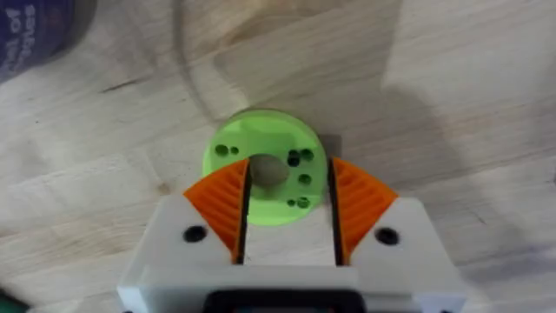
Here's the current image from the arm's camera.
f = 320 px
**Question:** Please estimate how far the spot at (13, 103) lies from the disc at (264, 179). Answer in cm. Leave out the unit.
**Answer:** 19.3

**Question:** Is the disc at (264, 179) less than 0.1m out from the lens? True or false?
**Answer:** false

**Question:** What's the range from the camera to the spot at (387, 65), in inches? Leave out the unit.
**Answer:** 8.0

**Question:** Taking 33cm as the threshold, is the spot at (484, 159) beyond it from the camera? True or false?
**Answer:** false

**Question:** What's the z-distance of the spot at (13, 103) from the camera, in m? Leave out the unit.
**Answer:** 0.234

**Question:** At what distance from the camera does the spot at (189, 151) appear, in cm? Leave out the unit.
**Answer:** 24.1

